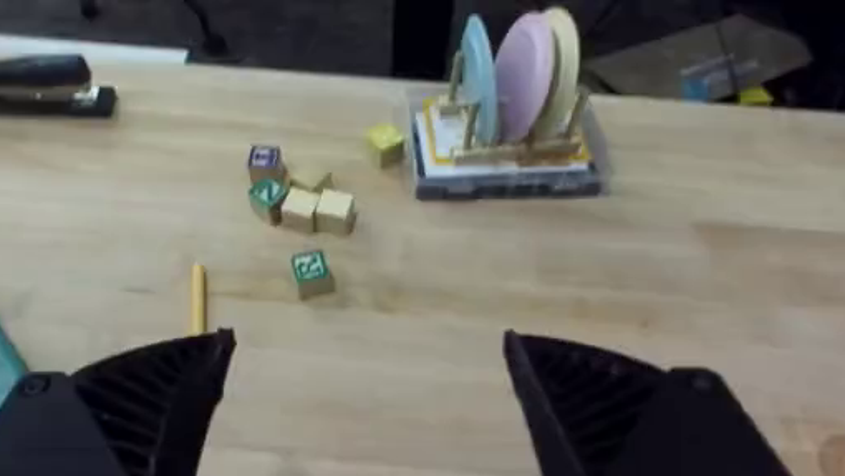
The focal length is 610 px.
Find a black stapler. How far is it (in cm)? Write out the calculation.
Position in the image: (33, 85)
Edge pixels: (27, 57), (27, 115)
Size in pixels = 115 − 57 = 58 px
Physical size ≈ 6.4 cm
Depth = focal length × physical size / size in pixels = 610 × 6.4 / 58 = 67.3 cm
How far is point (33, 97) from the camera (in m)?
0.663
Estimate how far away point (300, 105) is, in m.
0.686
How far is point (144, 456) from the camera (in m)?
0.125
